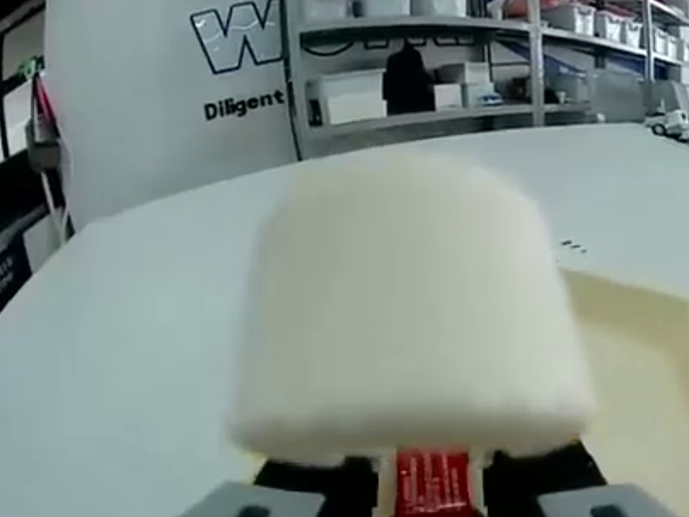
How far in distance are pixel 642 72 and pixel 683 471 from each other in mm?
4019

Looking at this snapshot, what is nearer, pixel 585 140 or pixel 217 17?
pixel 585 140

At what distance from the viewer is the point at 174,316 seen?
272 mm

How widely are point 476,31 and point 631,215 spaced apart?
2.176 m

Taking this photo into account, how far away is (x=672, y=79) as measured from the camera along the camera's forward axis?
2344mm

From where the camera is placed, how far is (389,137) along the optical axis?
2276 millimetres

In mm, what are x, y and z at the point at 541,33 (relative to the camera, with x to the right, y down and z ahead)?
(1136, -1413, 1655)

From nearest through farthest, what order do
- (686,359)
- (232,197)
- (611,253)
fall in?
1. (686,359)
2. (611,253)
3. (232,197)

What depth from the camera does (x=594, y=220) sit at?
0.289 m

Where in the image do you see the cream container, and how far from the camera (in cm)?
(676, 401), 9.9 cm

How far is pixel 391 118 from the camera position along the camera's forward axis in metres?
1.772

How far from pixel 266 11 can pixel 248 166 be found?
1017 mm

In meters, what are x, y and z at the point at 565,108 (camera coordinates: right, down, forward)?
(1.387, -0.992, 1.862)

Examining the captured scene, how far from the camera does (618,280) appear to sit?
15.0 cm

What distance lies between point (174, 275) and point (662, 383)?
1.308 ft

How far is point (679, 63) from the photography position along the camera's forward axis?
6.589 ft

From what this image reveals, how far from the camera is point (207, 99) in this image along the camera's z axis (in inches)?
78.29

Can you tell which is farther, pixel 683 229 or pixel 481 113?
pixel 481 113
